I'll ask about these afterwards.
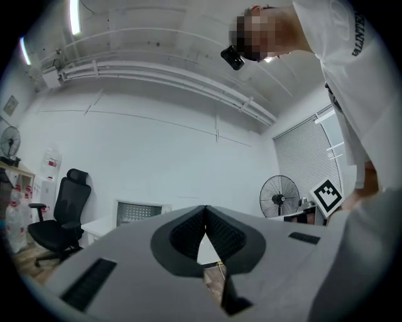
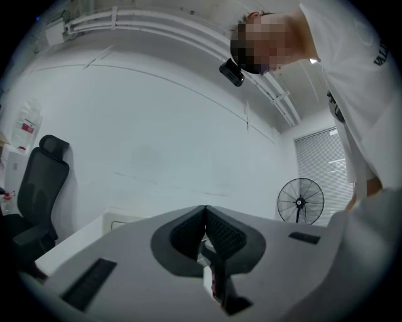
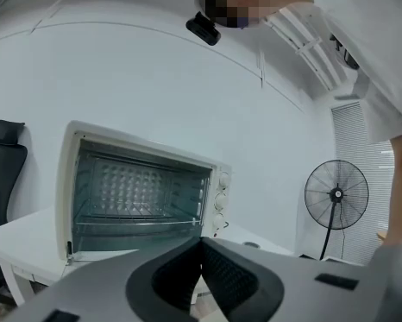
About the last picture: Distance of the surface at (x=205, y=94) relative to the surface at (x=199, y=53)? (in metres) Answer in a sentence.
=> The distance from the surface at (x=199, y=53) to the surface at (x=205, y=94) is 0.40 meters.
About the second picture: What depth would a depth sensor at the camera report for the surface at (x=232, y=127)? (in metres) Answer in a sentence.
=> The scene depth at the surface at (x=232, y=127) is 1.11 meters.
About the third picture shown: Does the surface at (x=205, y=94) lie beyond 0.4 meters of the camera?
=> Yes.
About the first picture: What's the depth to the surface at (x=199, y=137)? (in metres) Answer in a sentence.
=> The surface at (x=199, y=137) appears at a camera distance of 1.50 meters.
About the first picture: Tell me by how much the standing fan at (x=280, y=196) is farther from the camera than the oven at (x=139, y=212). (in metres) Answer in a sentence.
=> The additional distance from the camera to the standing fan at (x=280, y=196), beyond the oven at (x=139, y=212), is 0.52 meters.
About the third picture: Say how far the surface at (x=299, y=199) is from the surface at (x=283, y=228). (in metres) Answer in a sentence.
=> Taking depth into account, the surface at (x=299, y=199) and the surface at (x=283, y=228) are 0.45 meters apart.
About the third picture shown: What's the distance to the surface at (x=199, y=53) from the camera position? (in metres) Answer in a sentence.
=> Measured from the camera, the surface at (x=199, y=53) is 0.94 meters away.
